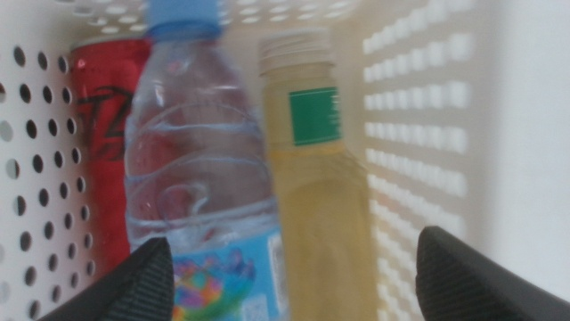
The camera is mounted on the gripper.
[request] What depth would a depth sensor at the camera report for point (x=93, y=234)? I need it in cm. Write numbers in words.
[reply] Twenty-two centimetres
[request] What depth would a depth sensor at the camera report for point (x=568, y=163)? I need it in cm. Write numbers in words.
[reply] Twenty-four centimetres
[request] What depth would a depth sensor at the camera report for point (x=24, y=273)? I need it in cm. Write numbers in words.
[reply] Seventeen centimetres
